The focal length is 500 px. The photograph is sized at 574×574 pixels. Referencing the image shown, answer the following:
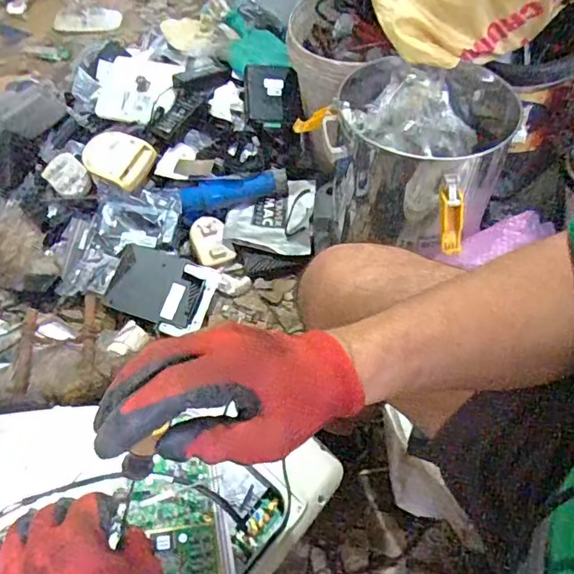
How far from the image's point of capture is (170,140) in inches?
45.11

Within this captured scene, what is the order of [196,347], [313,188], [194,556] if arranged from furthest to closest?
1. [313,188]
2. [194,556]
3. [196,347]

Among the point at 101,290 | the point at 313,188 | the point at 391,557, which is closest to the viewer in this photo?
the point at 391,557

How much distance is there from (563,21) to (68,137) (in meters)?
1.093

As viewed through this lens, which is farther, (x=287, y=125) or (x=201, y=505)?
(x=287, y=125)

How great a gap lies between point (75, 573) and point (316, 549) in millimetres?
566

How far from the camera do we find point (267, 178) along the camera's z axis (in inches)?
43.77

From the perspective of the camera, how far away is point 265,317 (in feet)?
3.331

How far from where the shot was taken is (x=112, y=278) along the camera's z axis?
1028mm

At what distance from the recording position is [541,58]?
3.277 feet

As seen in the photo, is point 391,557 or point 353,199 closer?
point 391,557

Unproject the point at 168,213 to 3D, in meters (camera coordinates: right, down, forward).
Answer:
(-0.261, -0.161, 1.087)

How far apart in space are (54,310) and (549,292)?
95.8cm

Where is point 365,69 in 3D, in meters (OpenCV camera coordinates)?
(0.141, -0.387, 0.883)

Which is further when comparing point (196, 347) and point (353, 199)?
point (353, 199)

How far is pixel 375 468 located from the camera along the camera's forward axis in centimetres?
84.3

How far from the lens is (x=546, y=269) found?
1.192 feet

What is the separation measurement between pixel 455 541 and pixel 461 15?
2.725 feet

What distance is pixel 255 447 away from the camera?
0.290m

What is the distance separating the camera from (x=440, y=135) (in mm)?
817

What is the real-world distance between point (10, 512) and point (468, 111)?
898mm

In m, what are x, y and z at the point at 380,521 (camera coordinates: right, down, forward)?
(0.150, 0.377, 0.795)

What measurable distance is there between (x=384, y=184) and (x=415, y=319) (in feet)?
2.744
